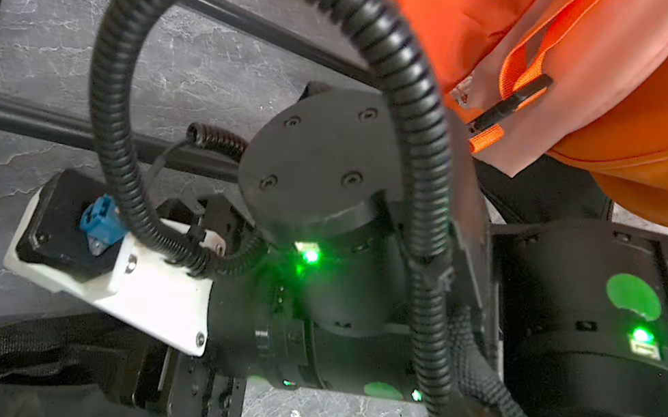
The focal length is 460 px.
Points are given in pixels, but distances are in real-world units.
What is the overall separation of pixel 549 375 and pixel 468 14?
226 millimetres

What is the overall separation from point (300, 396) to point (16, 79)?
0.299 meters

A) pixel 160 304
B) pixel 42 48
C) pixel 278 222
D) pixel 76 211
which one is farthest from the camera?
pixel 42 48

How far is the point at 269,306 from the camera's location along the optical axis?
0.619ft

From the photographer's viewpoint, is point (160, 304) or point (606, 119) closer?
point (160, 304)

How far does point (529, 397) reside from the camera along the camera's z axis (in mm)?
165

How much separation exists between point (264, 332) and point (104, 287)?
6.6 centimetres

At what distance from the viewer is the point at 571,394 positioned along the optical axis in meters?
0.157

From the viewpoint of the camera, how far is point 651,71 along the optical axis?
0.286 metres

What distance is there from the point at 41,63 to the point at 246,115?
178 mm

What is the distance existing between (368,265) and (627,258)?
9.8cm

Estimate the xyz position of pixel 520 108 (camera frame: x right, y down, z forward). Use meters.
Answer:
(0.117, -0.063, 0.321)

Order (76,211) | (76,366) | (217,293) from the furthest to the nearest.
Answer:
1. (76,366)
2. (217,293)
3. (76,211)

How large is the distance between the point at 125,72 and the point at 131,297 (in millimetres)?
105

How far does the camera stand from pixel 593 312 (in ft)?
0.552

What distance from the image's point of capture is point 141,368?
7.79 inches

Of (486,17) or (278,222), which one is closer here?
(278,222)

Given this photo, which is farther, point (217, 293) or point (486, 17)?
point (486, 17)

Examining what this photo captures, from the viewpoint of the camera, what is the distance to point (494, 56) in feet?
1.052

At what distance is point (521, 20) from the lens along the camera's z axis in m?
0.300

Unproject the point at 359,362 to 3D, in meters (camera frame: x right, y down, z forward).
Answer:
(0.007, 0.052, 0.178)

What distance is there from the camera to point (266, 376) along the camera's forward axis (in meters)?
0.201

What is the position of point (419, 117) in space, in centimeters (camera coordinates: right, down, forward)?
(1.5, -1.6, 8.7)
